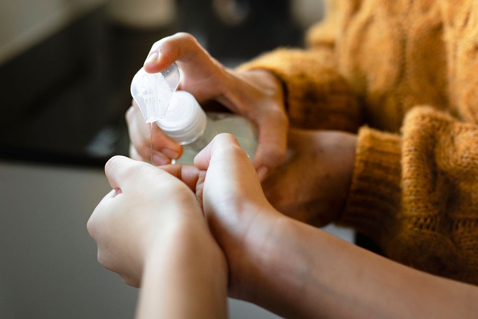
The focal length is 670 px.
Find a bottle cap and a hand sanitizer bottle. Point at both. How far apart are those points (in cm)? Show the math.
Bottle cap: pixel (154, 91), depth ≈ 43.7 cm
Hand sanitizer bottle: pixel (187, 115), depth ≈ 46.3 cm
Gap in the image plane ≈ 2.4 cm
Depth gap = 46.3 - 43.7 = 2.6 cm
Straight-line distance = √(gap in the image plane² + depth gap²) = √(2.4² + 2.6²) = 3.5 cm
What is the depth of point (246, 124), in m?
0.51
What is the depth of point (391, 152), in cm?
51.1
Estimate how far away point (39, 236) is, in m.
0.64
